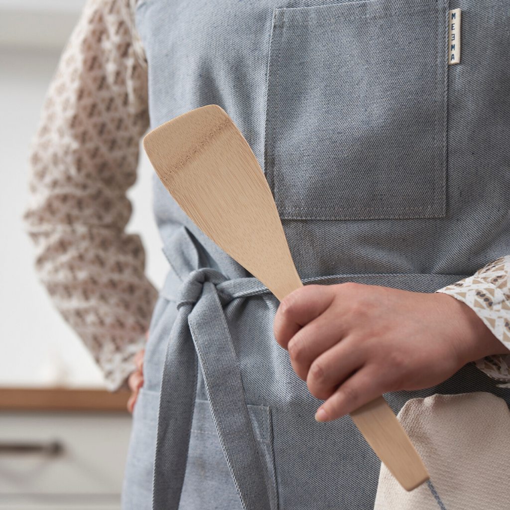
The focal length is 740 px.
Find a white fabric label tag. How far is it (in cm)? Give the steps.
Location: (453, 37)
Edge pixels: (453, 63), (454, 8)
Size in pixels = sqrt((454 - 453)**2 + (63 - 8)**2) = 55 px
Actual size ~ 3.8 cm
Depth = focal length * actual size / size in pixels = 740 * 3.8 / 55 = 51.1 cm
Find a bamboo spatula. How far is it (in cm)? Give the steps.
Location: (253, 239)
Edge pixels: (174, 120), (419, 484)
Size in pixels = sqrt((419 - 174)**2 + (484 - 120)**2) = 439 px
Actual size ~ 29.0 cm
Depth = focal length * actual size / size in pixels = 740 * 29.0 / 439 = 48.9 cm
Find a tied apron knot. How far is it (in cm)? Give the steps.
Location: (196, 285)
Edge pixels: (177, 302), (216, 271)
Size in pixels = sqrt((216 - 177)**2 + (302 - 271)**2) = 50 px
Actual size ~ 4.0 cm
Depth = focal length * actual size / size in pixels = 740 * 4.0 / 50 = 59.2 cm
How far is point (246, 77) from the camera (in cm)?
57.4
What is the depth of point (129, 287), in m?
0.849
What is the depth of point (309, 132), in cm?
54.6
